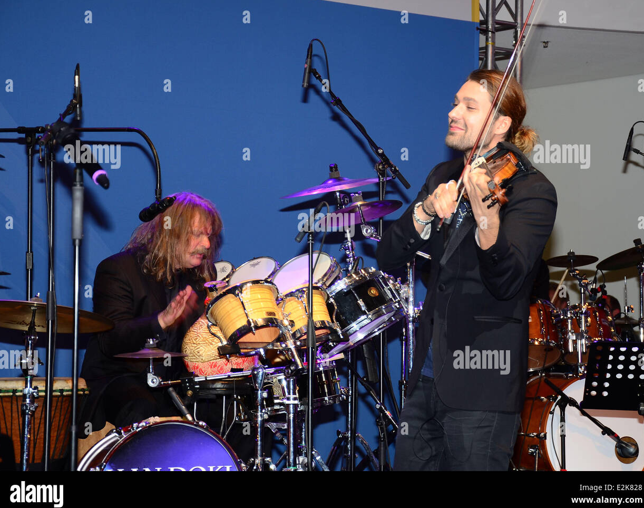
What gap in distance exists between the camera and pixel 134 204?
15.8 feet

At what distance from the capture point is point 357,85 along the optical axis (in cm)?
548

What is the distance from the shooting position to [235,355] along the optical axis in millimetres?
3501

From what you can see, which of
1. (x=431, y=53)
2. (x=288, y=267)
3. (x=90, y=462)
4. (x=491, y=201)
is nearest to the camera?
(x=491, y=201)

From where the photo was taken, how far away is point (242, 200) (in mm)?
5125

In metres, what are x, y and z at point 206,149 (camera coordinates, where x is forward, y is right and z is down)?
(5.01, -0.82, -0.74)

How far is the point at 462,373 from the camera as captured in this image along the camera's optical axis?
240cm

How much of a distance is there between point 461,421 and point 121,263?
2.43 meters

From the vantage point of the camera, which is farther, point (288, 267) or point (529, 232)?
point (288, 267)

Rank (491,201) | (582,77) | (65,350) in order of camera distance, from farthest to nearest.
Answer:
(582,77) → (65,350) → (491,201)

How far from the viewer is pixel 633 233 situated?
8.34m

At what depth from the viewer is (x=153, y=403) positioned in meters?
3.76

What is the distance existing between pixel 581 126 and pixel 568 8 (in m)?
2.12

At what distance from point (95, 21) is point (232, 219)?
1.60m

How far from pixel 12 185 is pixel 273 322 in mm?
2216

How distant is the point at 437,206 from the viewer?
8.03ft

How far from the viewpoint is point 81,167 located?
2518 mm

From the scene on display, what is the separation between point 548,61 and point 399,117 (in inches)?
133

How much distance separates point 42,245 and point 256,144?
5.34 feet

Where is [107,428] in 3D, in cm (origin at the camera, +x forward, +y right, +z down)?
(387, -116, 95)

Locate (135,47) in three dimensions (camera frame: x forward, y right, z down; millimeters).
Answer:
(4804, -1267, -1401)

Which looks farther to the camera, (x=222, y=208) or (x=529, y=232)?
(x=222, y=208)

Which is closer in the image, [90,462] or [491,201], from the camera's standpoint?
[491,201]
